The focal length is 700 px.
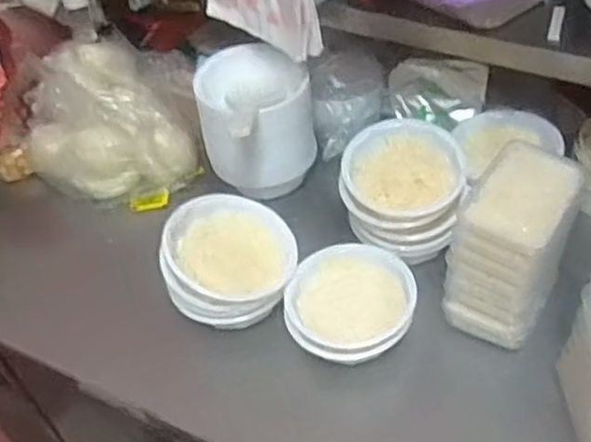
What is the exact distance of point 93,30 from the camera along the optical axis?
1.249m

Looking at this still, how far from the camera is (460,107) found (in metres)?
1.065

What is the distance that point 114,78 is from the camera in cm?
125.1

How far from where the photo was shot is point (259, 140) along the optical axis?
105.7 cm

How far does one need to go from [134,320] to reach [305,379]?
253mm

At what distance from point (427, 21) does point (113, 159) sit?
0.533 m

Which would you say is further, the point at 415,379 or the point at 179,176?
the point at 179,176

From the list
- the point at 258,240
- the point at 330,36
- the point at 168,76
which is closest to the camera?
the point at 258,240

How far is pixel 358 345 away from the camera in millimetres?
878

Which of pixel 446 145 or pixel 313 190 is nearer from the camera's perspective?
pixel 446 145

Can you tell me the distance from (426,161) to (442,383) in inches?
11.98

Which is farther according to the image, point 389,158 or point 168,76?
point 168,76

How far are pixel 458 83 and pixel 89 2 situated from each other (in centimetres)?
63.8

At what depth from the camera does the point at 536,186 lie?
813 millimetres

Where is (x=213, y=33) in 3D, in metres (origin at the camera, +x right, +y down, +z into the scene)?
(-0.149, -0.359, 1.375)

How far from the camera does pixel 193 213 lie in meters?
0.929

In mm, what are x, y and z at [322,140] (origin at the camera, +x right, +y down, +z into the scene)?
(49, -134, 1162)

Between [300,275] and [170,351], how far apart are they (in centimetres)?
21.2

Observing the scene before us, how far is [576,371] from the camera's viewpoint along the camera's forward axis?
2.406 ft

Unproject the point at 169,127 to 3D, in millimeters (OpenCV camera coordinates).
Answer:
(-195, -150, 1166)

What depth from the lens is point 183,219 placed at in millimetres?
924

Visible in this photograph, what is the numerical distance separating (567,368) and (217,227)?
0.470m

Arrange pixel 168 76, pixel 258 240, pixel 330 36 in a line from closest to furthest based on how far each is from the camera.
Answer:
1. pixel 258 240
2. pixel 330 36
3. pixel 168 76
